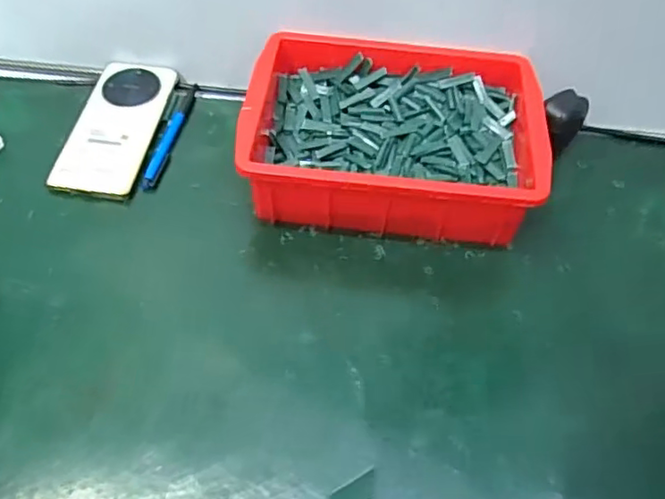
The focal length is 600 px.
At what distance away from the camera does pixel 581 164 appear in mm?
572

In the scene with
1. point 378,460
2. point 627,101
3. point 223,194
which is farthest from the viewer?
point 627,101

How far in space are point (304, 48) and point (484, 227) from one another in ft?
0.80

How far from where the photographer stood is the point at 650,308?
1.533 ft

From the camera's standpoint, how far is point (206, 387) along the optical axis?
0.42 meters

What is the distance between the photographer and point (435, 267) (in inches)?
19.40

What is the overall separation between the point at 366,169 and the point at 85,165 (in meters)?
0.25

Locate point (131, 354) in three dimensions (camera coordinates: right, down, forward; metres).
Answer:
(-0.147, 0.077, 0.438)

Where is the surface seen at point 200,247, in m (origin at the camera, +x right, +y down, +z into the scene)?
(-0.109, -0.002, 0.495)

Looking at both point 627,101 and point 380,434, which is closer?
point 380,434

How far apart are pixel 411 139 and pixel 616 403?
27.4 centimetres

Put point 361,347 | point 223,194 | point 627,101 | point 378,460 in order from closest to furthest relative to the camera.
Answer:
point 378,460 → point 361,347 → point 223,194 → point 627,101

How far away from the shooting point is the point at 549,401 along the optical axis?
0.43 meters

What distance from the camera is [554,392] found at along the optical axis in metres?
0.43

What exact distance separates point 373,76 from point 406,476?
0.36 m

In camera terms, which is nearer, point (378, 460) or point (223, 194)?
point (378, 460)

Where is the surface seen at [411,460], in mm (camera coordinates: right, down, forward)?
(53, 142, 403)

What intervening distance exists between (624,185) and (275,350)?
361mm

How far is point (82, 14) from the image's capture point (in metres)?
0.60

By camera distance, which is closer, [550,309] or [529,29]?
[550,309]

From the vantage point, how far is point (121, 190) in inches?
20.79

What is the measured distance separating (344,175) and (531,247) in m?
0.17

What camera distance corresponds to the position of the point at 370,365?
1.450ft
